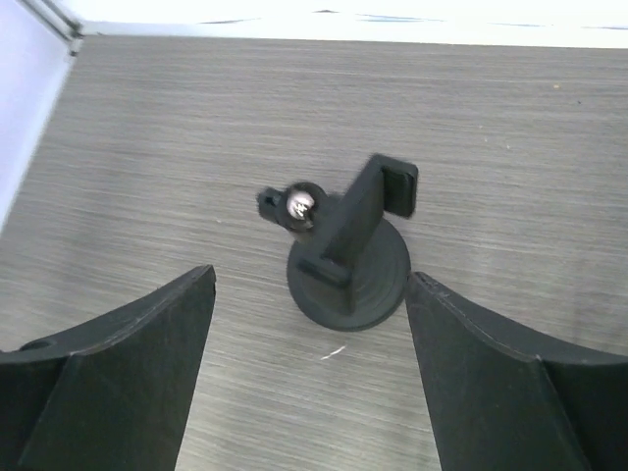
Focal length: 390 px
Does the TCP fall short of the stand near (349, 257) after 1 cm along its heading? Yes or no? Yes.
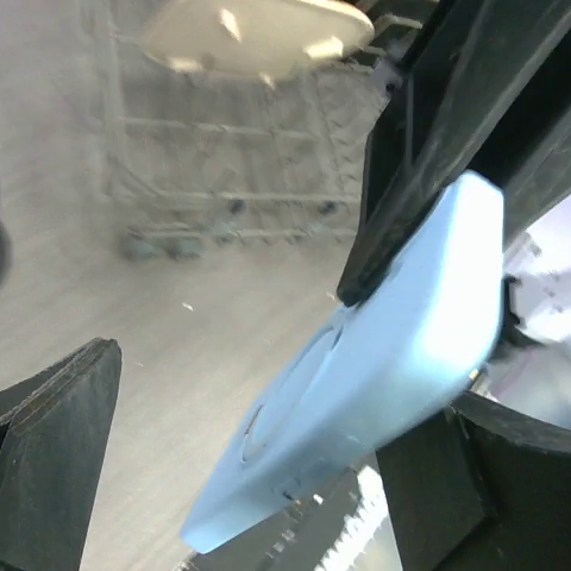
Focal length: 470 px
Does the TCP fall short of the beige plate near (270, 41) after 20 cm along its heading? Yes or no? Yes.
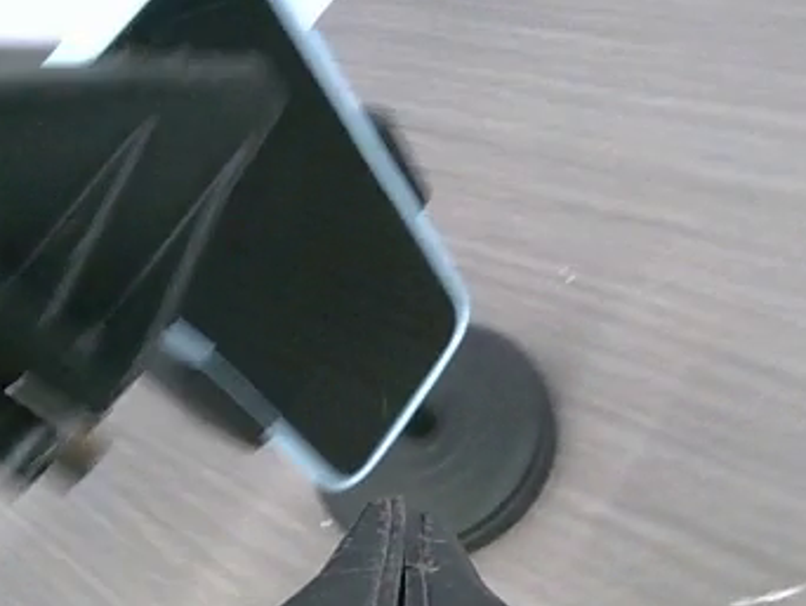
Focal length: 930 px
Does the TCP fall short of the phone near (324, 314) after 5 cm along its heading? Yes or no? Yes.
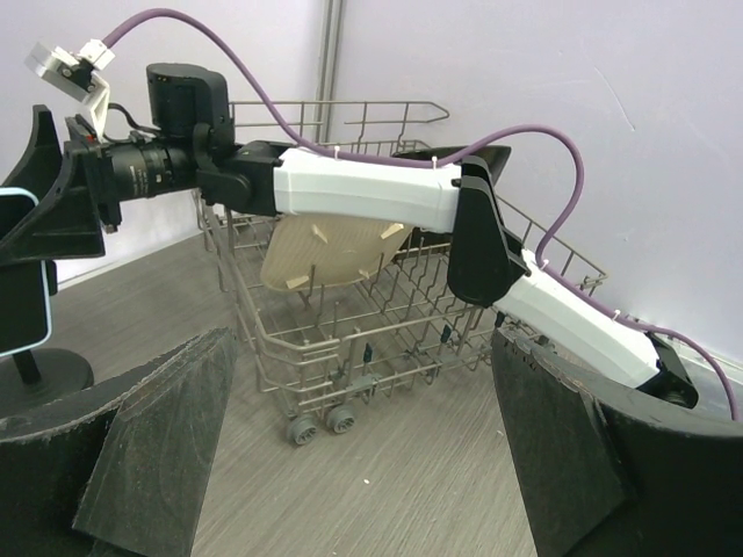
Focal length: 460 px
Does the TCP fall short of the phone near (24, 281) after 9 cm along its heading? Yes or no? Yes.
